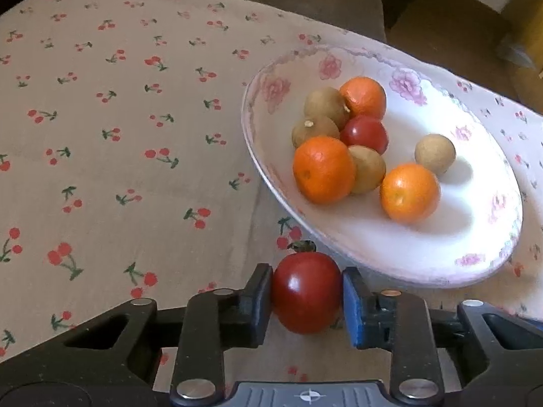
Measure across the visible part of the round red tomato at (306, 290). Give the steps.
Physical size ≈ 3.3 cm
Edge pixels: (306, 252), (306, 333)
Apparent size = 333 - 252 = 81 px
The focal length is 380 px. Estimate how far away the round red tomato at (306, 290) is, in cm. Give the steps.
Distance = focal length × physical size / apparent size = 380 × 3.3 / 81 = 15.5 cm
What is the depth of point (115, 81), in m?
0.214
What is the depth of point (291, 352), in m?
0.157
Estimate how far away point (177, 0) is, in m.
0.294
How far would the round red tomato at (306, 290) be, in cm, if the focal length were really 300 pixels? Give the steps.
Distance = focal length × physical size / apparent size = 300 × 3.3 / 81 = 12.2 cm
